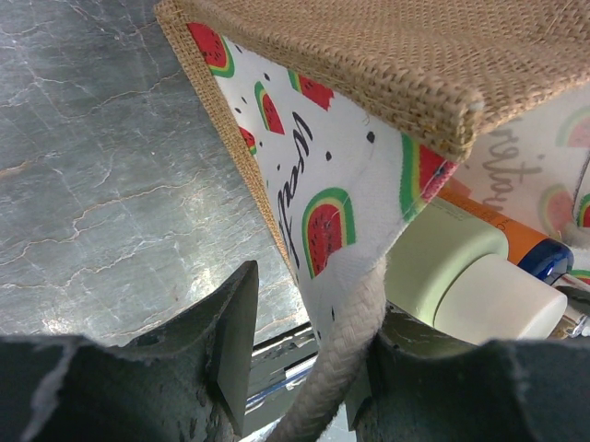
est. distance the surface at (x=526, y=277) to the surface at (x=383, y=319) (millimeters) = 103
estimated depth of the surface at (x=359, y=382) (millimeters) = 86
the surface at (x=18, y=29) distance from the surface at (x=458, y=38) (millimeters) = 156
range to the surface at (x=509, y=126) (millimeters) = 205
the surface at (x=458, y=38) depth value (millimeters) = 90
the surface at (x=526, y=277) camera distance (millimeters) = 152
